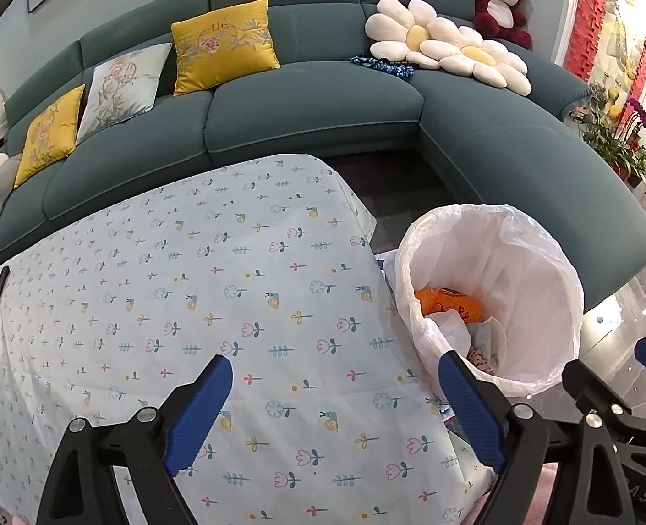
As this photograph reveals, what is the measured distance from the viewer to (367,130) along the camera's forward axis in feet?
2.659

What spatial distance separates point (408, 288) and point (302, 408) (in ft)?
0.492

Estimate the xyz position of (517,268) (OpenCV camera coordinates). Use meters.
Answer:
(0.278, 0.005, 0.334)

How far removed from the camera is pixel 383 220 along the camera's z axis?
3.155ft

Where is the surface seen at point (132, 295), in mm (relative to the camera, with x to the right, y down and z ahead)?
(-249, 39, 306)

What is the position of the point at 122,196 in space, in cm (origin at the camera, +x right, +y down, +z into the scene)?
(-65.4, -22.2, 73.1)

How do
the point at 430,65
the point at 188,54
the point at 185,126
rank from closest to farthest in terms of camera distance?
the point at 185,126
the point at 188,54
the point at 430,65

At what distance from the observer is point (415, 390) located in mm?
232

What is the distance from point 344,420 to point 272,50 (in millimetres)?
1197

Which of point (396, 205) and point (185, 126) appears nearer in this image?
point (185, 126)

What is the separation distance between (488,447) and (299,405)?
19.7 centimetres

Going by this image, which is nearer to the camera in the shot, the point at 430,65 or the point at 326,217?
the point at 326,217

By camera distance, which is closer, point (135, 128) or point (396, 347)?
point (396, 347)

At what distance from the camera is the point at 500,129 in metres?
0.608

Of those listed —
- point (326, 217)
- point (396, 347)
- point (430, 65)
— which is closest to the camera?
point (396, 347)

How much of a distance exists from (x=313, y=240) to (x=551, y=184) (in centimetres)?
57.4

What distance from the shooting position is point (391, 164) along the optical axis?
1.146 metres

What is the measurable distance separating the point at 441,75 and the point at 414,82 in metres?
0.158

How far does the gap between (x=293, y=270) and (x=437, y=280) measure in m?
0.243

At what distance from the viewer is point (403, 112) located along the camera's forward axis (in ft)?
2.581

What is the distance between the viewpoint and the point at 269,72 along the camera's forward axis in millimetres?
861

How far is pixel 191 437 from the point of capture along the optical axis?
0.237ft

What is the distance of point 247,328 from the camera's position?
0.911 feet
